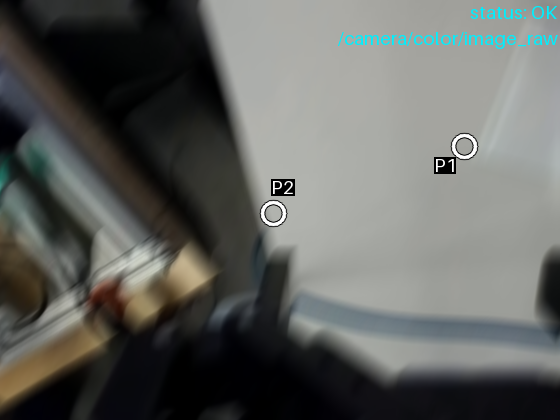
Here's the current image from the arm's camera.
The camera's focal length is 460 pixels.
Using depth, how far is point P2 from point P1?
Approximately 19 cm.

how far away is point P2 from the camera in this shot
45 cm or so.

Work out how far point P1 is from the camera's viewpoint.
Somewhere near 40 cm.

